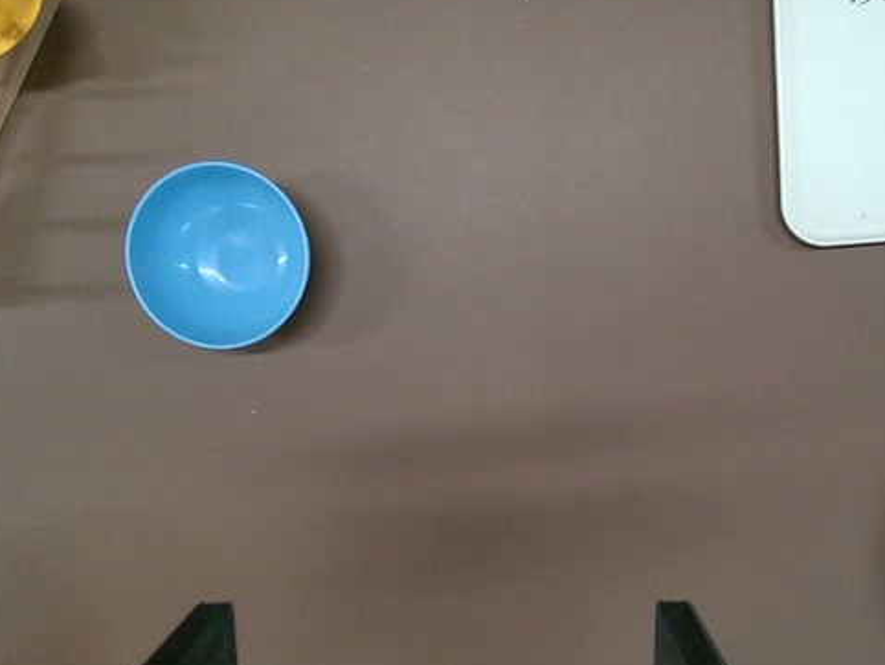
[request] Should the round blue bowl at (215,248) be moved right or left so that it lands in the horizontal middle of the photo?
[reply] Right.
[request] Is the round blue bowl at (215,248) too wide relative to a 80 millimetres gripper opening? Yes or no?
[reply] Yes.
